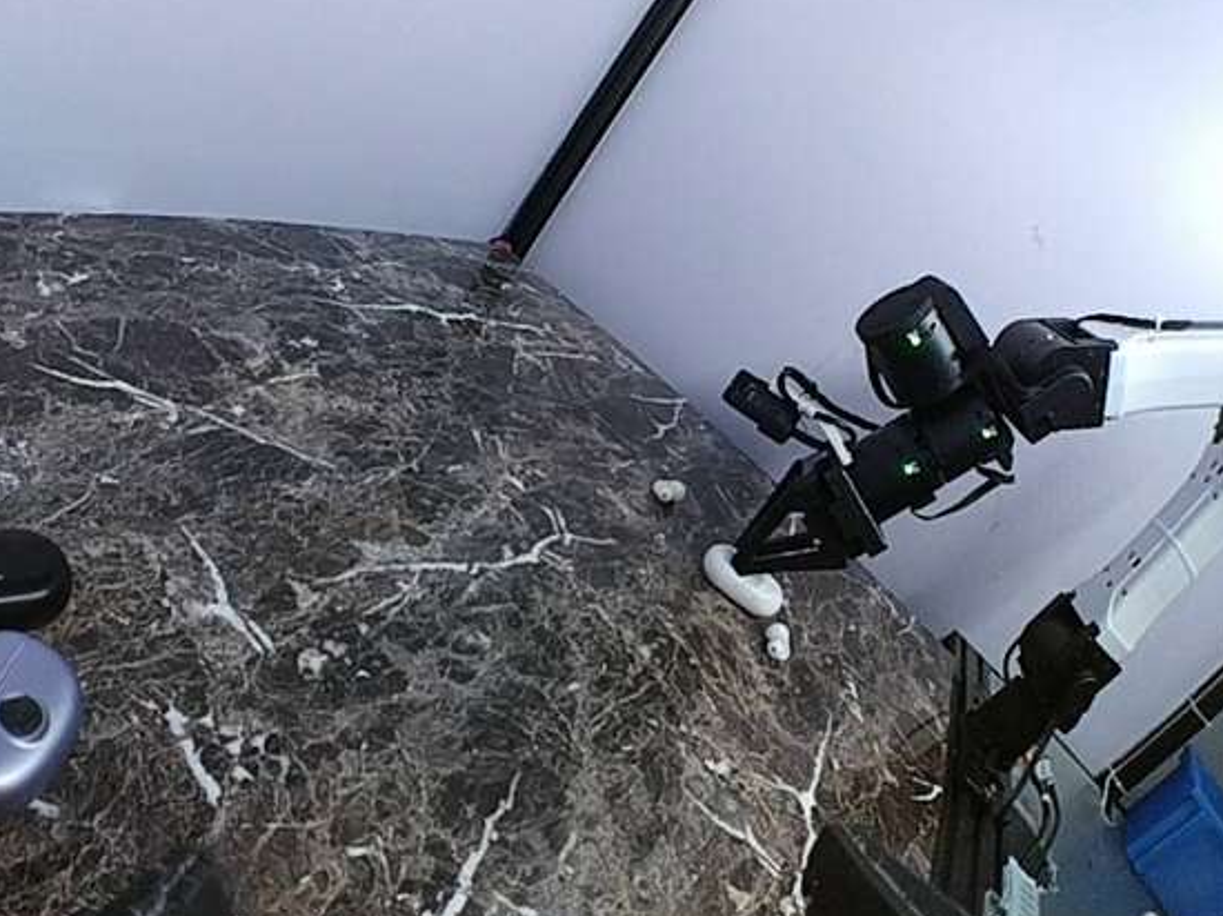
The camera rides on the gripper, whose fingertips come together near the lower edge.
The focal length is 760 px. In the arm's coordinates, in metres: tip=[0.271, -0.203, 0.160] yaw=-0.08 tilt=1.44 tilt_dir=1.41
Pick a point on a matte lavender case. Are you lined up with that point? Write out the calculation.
Matte lavender case: pixel (1, 710)
Where the gripper would land if lowered straight down: below the image
Offset right in the image ~ -0.101 m
Offset up in the image ~ 0.068 m
Image right, in the arm's axes = (cos(yaw), sin(yaw)) = (cos(-0.08), sin(-0.08)) = (0.997, -0.080)
Image up, in the arm's axes = (-sin(yaw), cos(yaw)) = (0.080, 0.997)
Move = offset right * image right + offset up * image up = -0.101 * (0.997, -0.080) + 0.068 * (0.080, 0.997) = (-0.095, 0.076) m
Target = tip + move = (0.271, -0.203) + (-0.095, 0.076) = (0.176, -0.127) m
Length of the move = sqrt((-0.095)**2 + 0.076**2) = 0.122 m
Lined up (within 0.02 m)? 0.122 >= 0.02, so no
